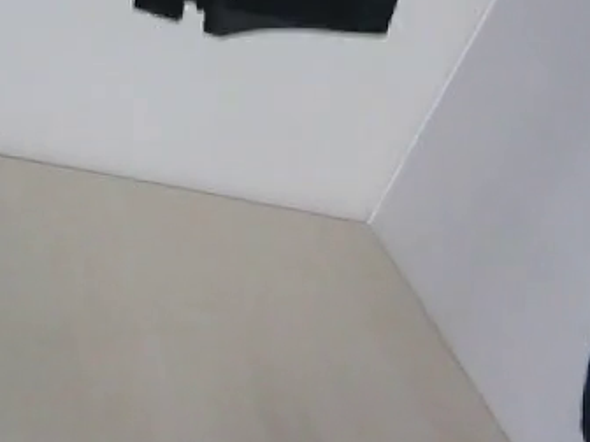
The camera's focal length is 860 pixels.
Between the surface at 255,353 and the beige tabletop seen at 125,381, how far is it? 0.170 m
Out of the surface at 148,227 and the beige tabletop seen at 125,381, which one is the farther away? The surface at 148,227
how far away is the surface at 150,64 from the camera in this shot 1.005 m
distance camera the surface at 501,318 1.056 m
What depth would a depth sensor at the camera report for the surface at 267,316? 1.009 m
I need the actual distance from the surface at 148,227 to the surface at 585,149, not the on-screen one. 0.509 m
